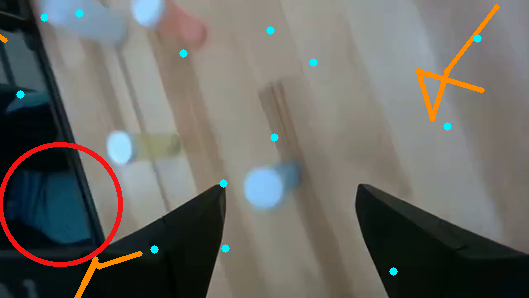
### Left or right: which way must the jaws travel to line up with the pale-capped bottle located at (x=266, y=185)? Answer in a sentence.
The lateral correction needed for the pale-capped bottle located at (x=266, y=185) is to the left.

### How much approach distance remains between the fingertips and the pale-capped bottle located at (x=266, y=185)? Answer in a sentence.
The gripper's remaining advance to be level with the pale-capped bottle located at (x=266, y=185) is 4.9 cm.

